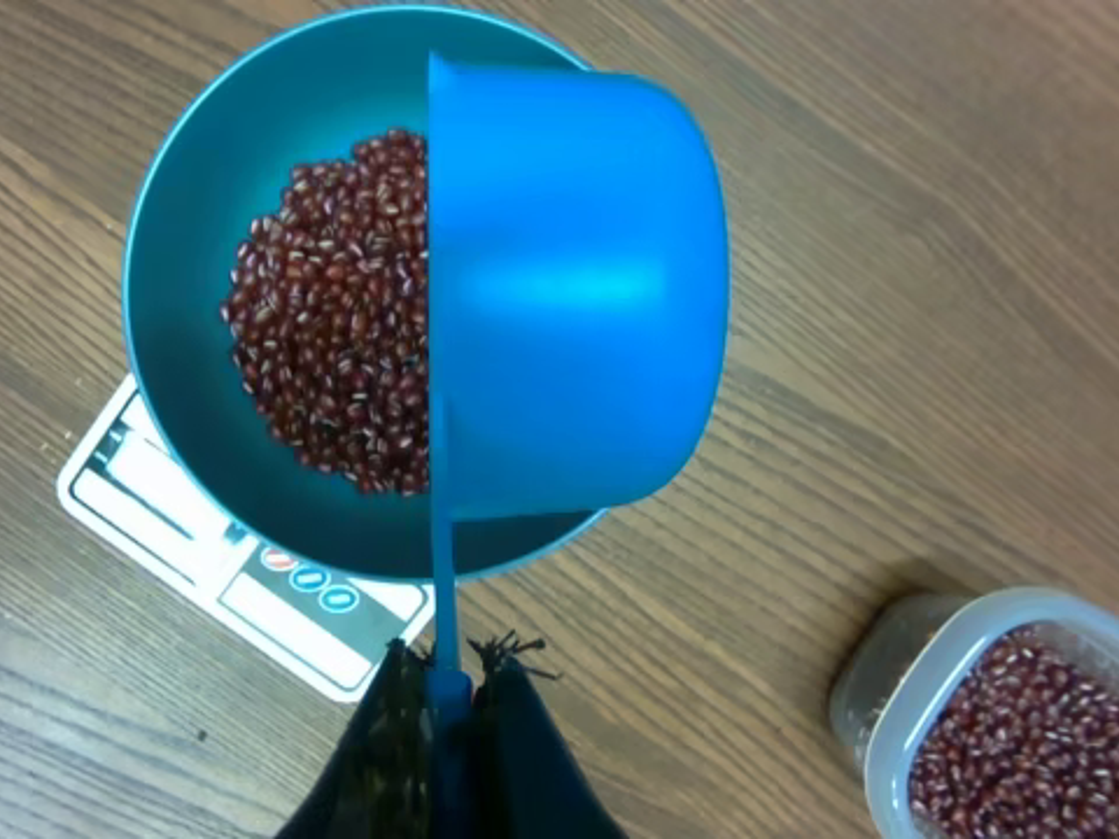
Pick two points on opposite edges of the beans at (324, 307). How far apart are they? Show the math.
True size ≈ 10.9 cm
Edges: (324, 164), (324, 471)
Size in the image = 471 − 164 = 307 px
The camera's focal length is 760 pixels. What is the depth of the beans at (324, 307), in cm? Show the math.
Depth = focal length × true size / size in the image = 760 × 10.9 / 307 = 27.0 cm
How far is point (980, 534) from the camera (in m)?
0.346
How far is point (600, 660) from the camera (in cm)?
33.5
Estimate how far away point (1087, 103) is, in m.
0.341
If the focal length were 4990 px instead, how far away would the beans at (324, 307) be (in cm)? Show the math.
Depth = focal length × true size / size in the image = 4990 × 10.9 / 307 = 177.2 cm
